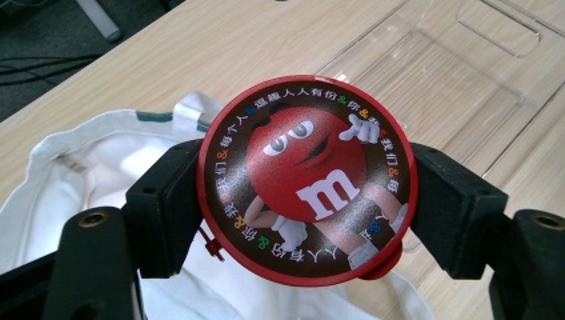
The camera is 29.6 centimeters above the table.
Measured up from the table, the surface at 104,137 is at 6.3 centimeters.
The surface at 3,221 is 9.2 centimeters above the table.
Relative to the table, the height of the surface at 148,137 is 5.5 centimeters.
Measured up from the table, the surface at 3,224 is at 9.1 centimeters.
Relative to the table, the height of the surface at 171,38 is 0.0 centimeters.
